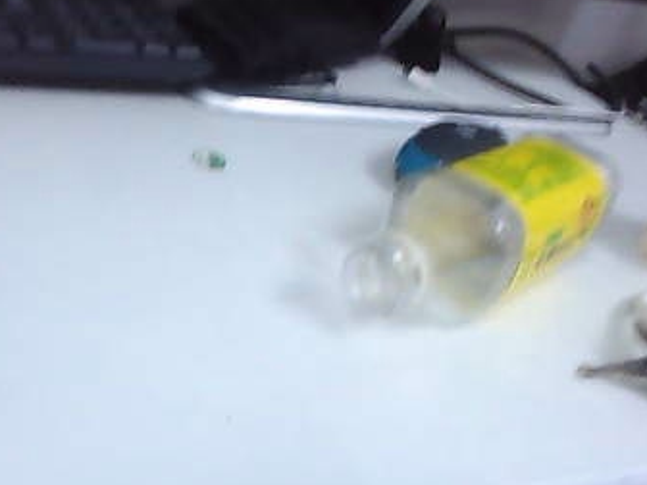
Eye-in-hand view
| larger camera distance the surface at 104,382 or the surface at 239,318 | the surface at 239,318 |
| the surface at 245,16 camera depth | 56.6 centimetres |
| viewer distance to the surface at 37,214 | 36.8 centimetres |
